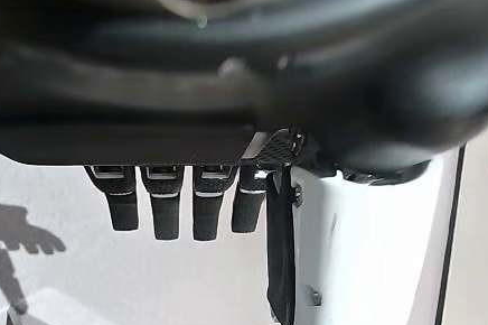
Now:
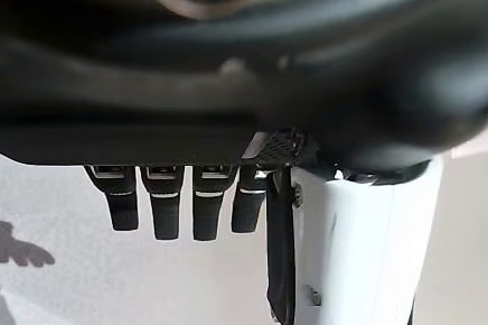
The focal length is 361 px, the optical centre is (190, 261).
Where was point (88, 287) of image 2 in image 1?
[129, 291]
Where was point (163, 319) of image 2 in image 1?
[195, 324]
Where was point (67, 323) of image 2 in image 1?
[109, 323]
